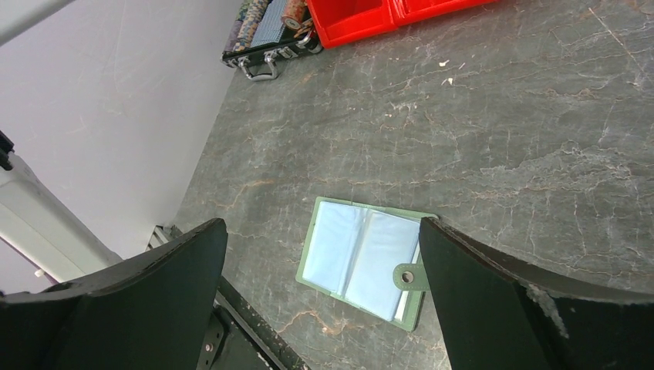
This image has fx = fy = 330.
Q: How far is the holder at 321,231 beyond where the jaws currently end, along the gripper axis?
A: approximately 12.0 centimeters
